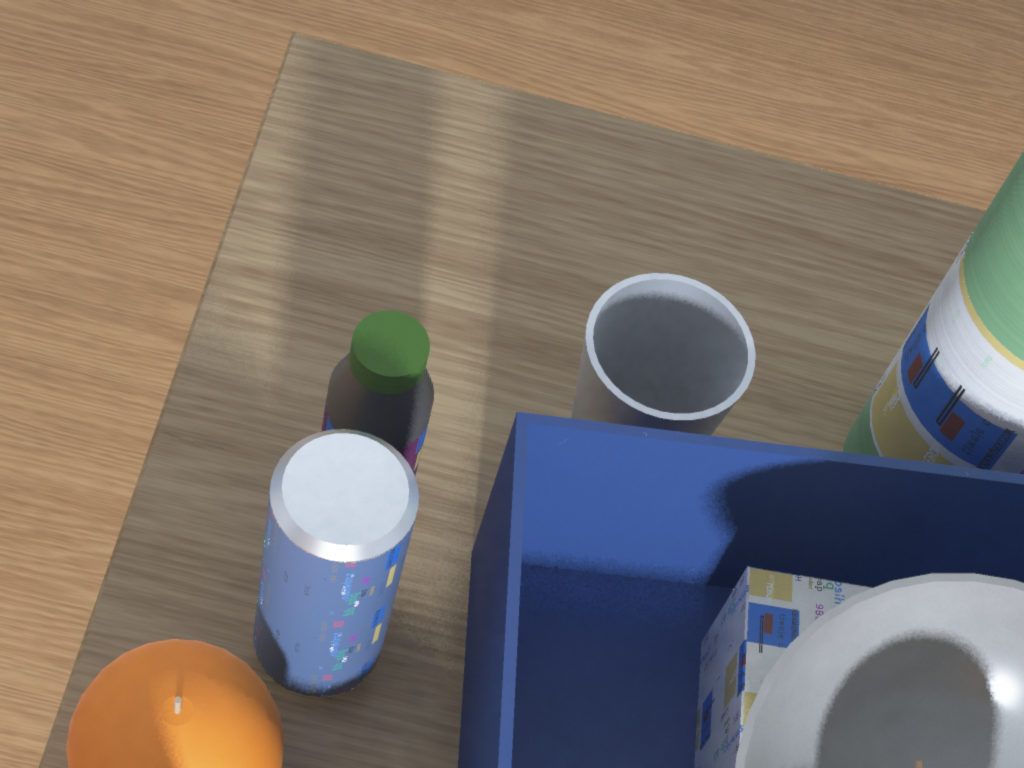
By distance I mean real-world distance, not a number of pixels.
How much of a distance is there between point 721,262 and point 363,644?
29.1 centimetres

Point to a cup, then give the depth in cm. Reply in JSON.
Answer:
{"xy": [663, 356], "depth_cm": 82.5}

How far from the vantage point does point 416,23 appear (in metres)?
2.009

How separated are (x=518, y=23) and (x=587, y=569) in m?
1.296

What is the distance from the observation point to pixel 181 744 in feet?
2.242

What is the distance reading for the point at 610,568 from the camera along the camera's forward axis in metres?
0.820

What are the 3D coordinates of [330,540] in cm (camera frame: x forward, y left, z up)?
(66.6, 6.3, -5.4)

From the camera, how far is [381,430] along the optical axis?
75.0cm

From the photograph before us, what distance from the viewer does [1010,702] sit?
2.324 ft

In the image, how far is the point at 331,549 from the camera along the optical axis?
2.185ft

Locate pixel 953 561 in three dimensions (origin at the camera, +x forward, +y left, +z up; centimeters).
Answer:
(80.0, -18.4, -7.4)

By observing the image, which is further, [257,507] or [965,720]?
[257,507]

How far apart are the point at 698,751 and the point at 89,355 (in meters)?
1.078

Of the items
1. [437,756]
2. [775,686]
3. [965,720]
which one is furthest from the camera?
[437,756]

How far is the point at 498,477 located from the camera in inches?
29.76

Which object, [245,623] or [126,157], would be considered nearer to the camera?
[245,623]

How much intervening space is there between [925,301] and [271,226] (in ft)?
1.042

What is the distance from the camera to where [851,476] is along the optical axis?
2.437 feet
